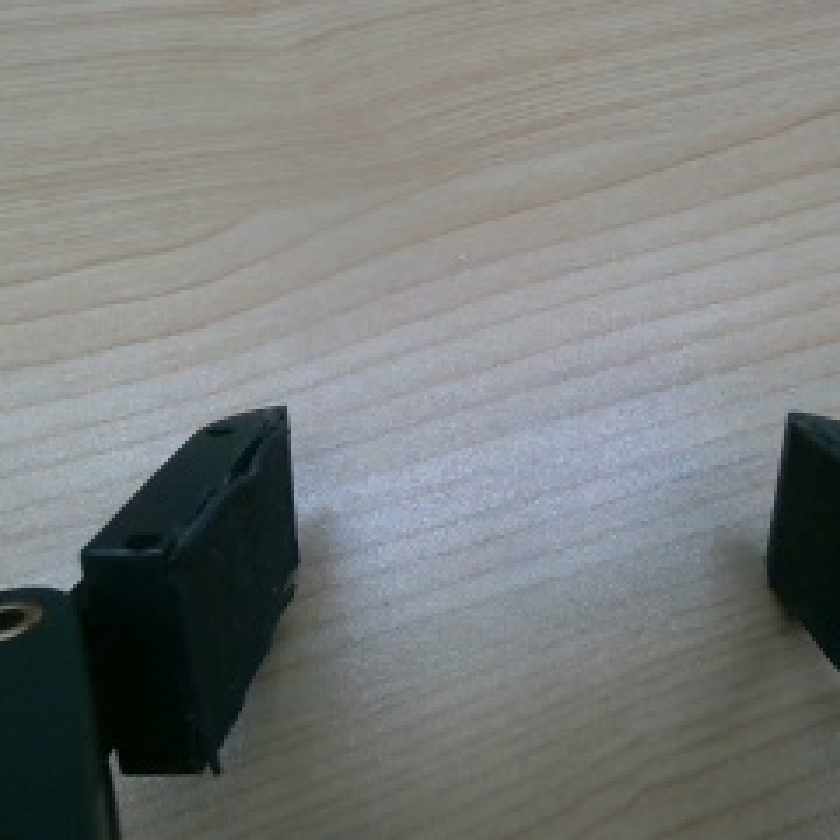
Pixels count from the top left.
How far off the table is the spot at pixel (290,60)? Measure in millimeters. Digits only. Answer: 0
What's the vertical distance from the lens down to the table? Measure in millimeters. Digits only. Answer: 104
